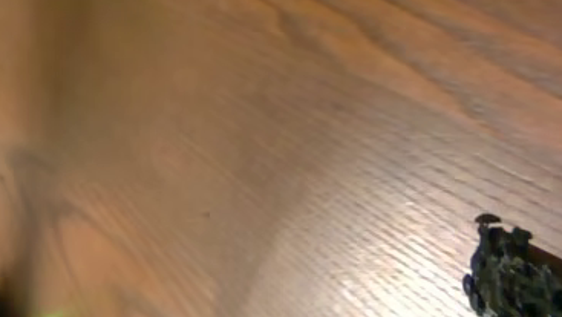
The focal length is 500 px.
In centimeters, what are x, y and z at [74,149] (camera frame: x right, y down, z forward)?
(-16.3, -0.6, 37.4)

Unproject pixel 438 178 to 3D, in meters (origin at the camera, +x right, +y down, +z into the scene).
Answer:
(0.058, 0.007, 0.201)

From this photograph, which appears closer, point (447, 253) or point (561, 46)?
point (561, 46)

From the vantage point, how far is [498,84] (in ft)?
0.60

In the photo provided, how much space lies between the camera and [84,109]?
14.12 inches

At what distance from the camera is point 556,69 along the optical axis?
0.568ft

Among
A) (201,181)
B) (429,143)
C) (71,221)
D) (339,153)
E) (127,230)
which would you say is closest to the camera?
(429,143)

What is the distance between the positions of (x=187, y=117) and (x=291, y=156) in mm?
77

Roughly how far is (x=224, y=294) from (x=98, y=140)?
5.91 inches

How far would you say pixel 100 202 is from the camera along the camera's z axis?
0.35 meters

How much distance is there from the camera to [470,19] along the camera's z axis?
0.612ft

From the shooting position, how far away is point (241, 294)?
10.72 inches

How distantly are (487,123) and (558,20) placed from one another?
40 millimetres

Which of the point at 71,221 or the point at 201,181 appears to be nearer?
the point at 201,181

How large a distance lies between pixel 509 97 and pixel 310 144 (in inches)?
3.35

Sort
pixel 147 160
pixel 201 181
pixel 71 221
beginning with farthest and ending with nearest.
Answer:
pixel 71 221 → pixel 147 160 → pixel 201 181

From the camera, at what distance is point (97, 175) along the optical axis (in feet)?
1.16

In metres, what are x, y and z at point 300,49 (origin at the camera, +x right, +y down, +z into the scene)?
(0.009, -0.051, 0.233)

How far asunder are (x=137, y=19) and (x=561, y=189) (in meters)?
0.25

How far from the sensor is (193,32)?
27.6 centimetres

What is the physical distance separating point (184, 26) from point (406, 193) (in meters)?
0.16

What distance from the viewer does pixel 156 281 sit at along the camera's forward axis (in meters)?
0.32
